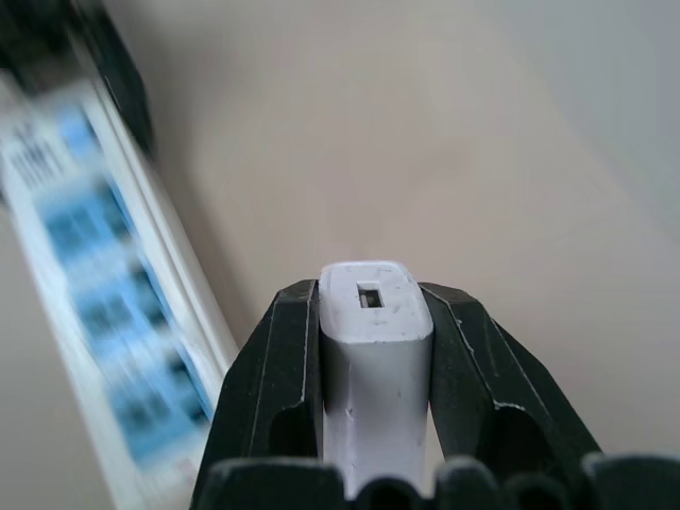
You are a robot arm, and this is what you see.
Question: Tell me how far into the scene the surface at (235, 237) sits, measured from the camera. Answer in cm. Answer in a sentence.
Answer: In camera coordinates, the surface at (235, 237) has a depth of 19.9 centimeters.

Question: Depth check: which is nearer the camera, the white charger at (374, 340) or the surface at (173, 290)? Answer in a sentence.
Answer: Depth-wise, of the white charger at (374, 340) and the surface at (173, 290), the nearer is the white charger at (374, 340).

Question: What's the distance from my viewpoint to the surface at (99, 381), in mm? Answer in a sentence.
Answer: The distance from the camera to the surface at (99, 381) is 159 millimeters.

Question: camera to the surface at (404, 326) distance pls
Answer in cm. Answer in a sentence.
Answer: From the lens, the surface at (404, 326) is about 8.0 centimeters away.

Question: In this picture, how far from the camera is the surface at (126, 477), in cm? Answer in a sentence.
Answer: The distance between the lens and the surface at (126, 477) is 15.2 centimeters.

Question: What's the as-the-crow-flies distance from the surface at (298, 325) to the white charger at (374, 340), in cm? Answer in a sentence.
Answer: From the surface at (298, 325) to the white charger at (374, 340) it is 1.4 centimeters.

